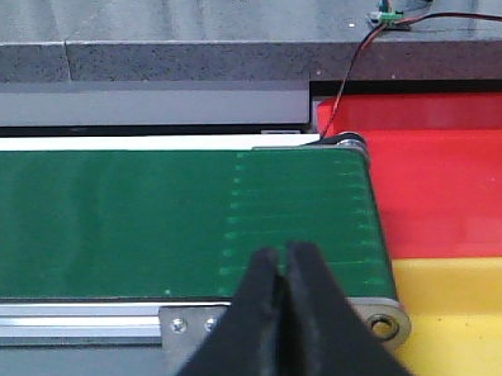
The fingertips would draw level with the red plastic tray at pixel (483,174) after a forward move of 37.8 centimeters.
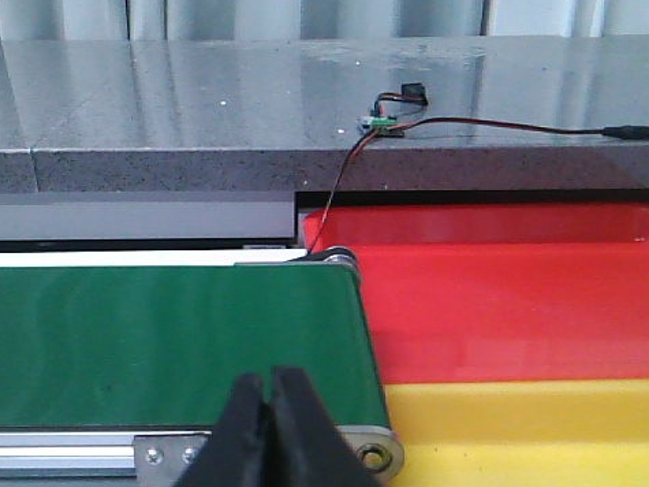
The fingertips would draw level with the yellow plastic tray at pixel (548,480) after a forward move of 18.4 centimeters.
